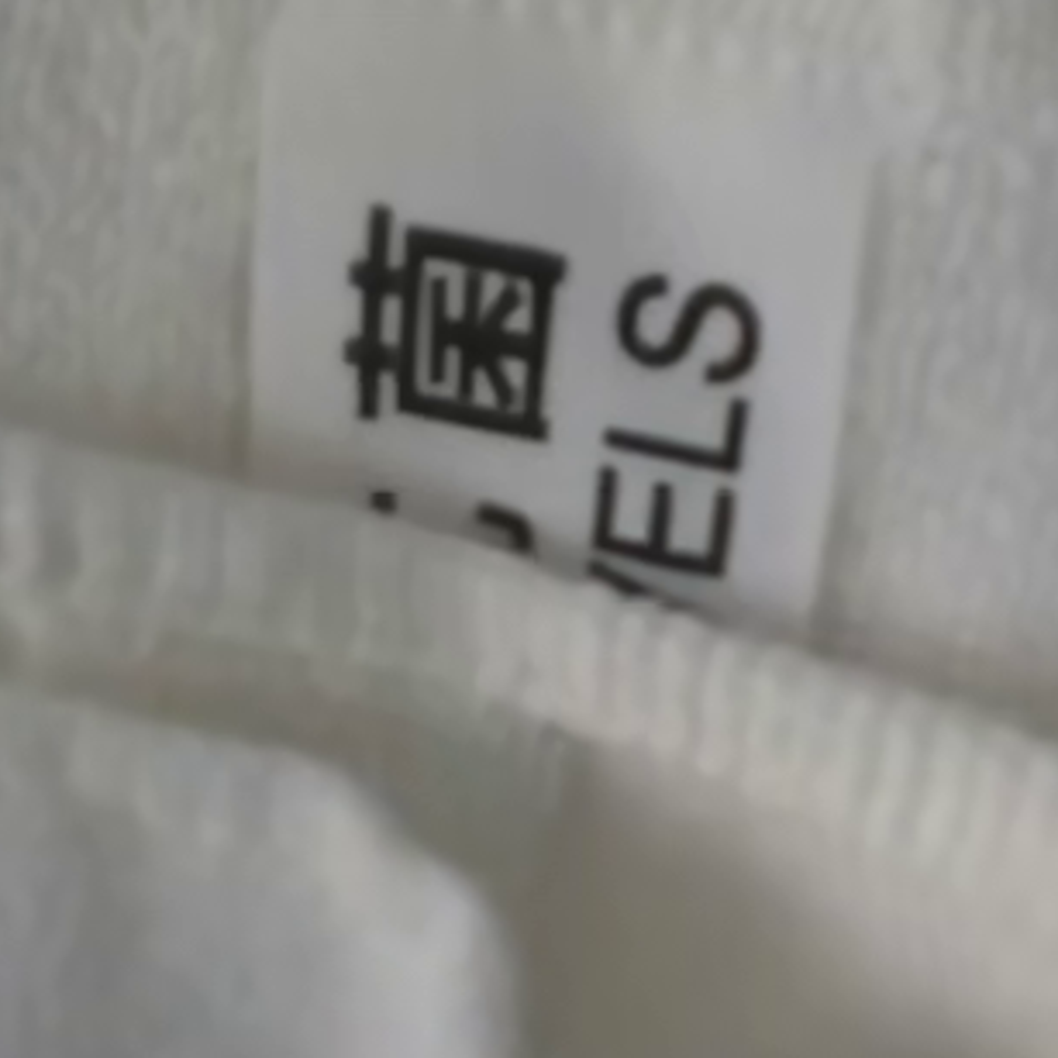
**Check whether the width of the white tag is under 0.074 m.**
yes

